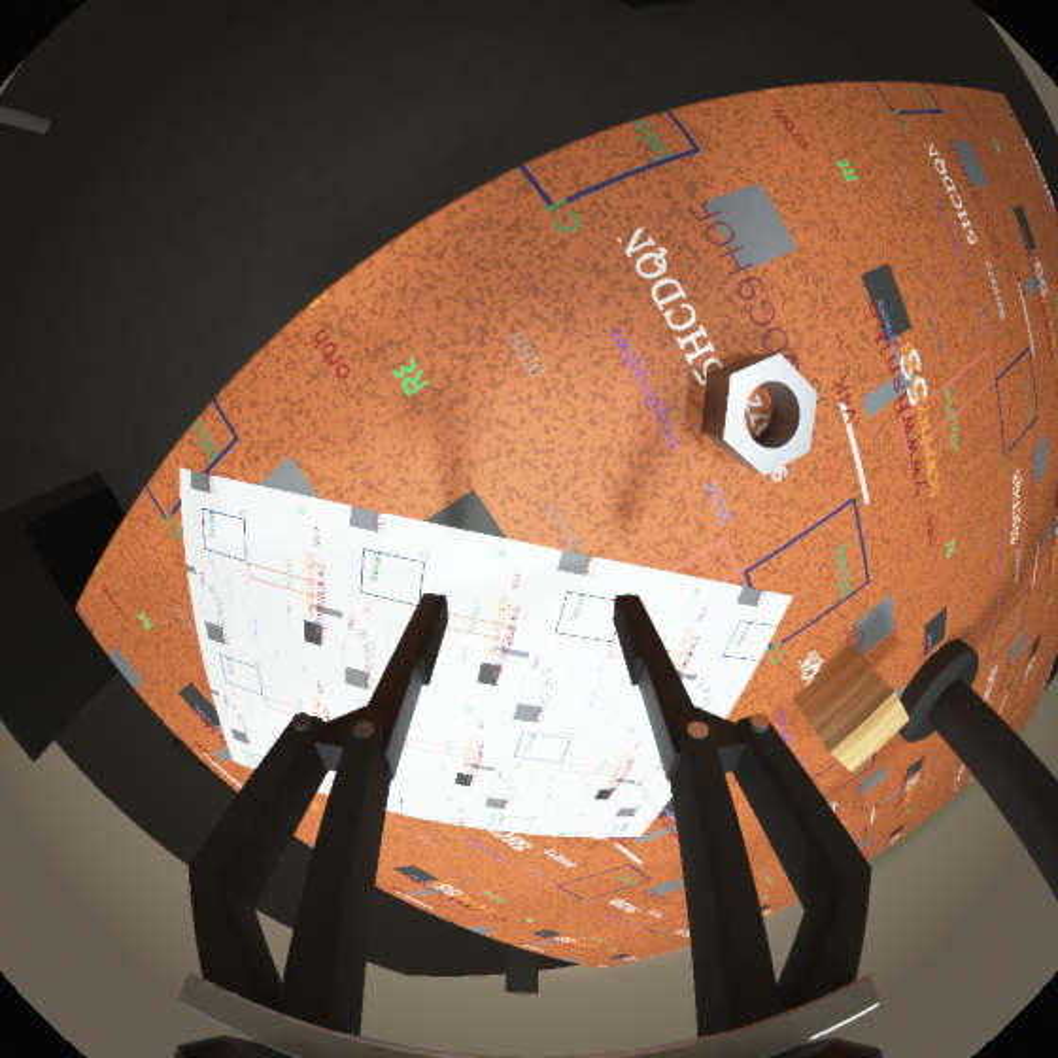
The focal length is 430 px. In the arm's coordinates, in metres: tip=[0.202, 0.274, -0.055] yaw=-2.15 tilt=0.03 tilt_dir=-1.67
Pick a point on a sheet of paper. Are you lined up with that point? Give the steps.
Sheet of paper: at (505, 667)
Spot straight below the gripper: (529, 565)
Offset right in the picture ~ -0.010 m
Offset up in the picture ~ -0.052 m
Picture right, in the arm's axes = (cos(yaw), sin(yaw)) = (cos(-2.15), sin(-2.15)) = (-0.547, -0.837)
Picture up, in the arm's axes = (-sin(yaw), cos(yaw)) = (0.837, -0.547)
Move = offset right * picture right + offset up * picture up = -0.010 * (-0.547, -0.837) + (-0.052) * (0.837, -0.547) = (-0.038, 0.037) m
Target = tip + move = (0.202, 0.274) + (-0.038, 0.037) = (0.164, 0.311) m
Distance to move = sqrt((-0.038)**2 + 0.037**2) = 0.053 m
Lined up (within 0.02 m)? 0.053 >= 0.02, so no
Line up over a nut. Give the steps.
Nut: at (784, 410)
Spot straight below the gripper: (529, 565)
Offset right in the picture ~ 0.097 m
Offset up in the picture ~ 0.067 m
Picture right, in the arm's axes = (cos(yaw), sin(yaw)) = (cos(-2.15), sin(-2.15)) = (-0.547, -0.837)
Picture up, in the arm's axes = (-sin(yaw), cos(yaw)) = (0.837, -0.547)
Move = offset right * picture right + offset up * picture up = 0.097 * (-0.547, -0.837) + 0.067 * (0.837, -0.547) = (0.003, -0.118) m
Target = tip + move = (0.202, 0.274) + (0.003, -0.118) = (0.205, 0.156) m
Distance to move = sqrt(0.003**2 + (-0.118)**2) = 0.118 m
Lined up before moving (within 0.02 m)? 0.118 >= 0.02, so no
